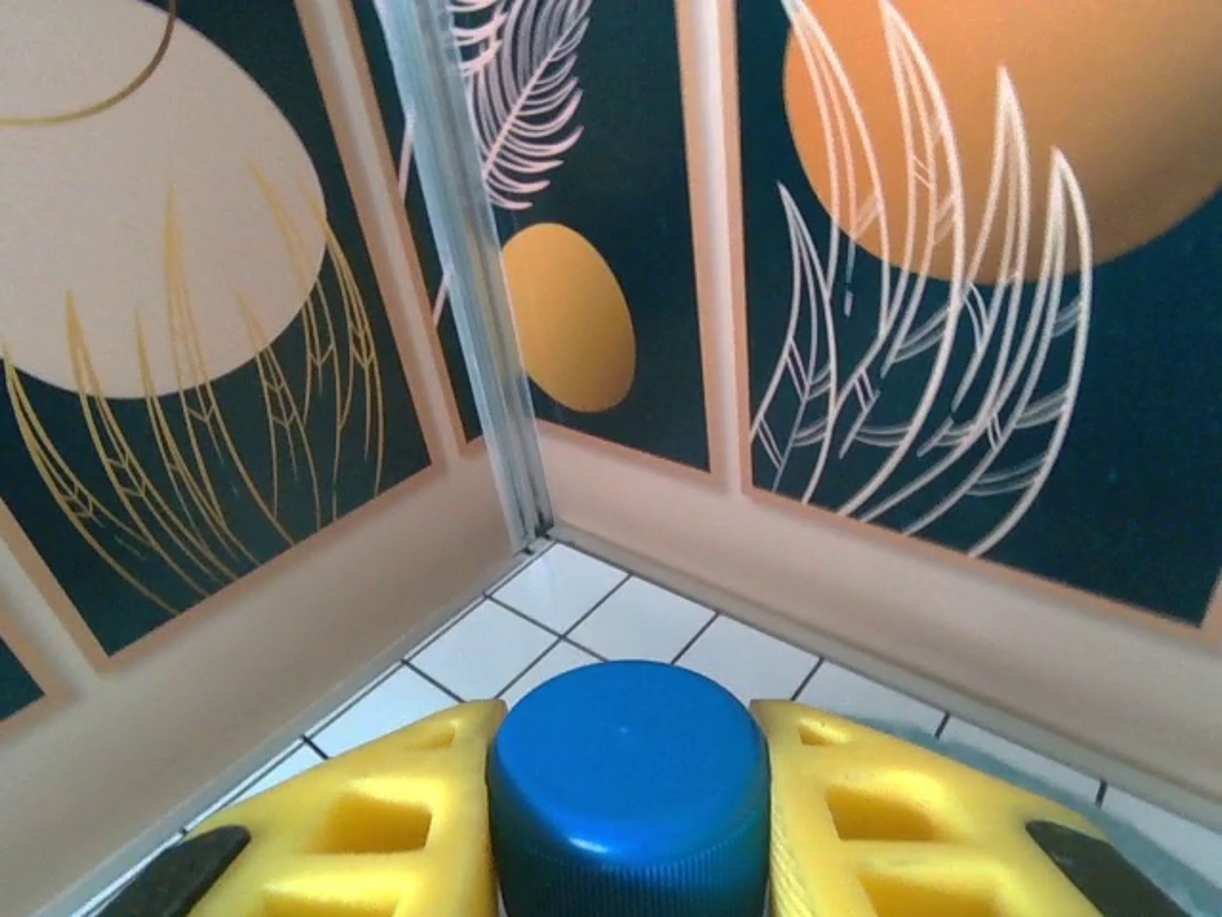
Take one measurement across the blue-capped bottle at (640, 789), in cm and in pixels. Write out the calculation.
Actual span ≈ 2.8 cm
Endpoints: (491, 789), (770, 789)
Apparent span = 770 - 491 = 279 px
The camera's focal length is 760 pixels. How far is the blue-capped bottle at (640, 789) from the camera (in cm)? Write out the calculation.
Distance = focal length * actual span / apparent span = 760 * 2.8 / 279 = 7.6 cm
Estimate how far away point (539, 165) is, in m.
0.610
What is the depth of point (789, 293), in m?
0.517
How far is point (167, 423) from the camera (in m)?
0.547
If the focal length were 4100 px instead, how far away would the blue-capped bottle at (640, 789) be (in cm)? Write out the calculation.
Distance = focal length * actual span / apparent span = 4100 * 2.8 / 279 = 41.1 cm
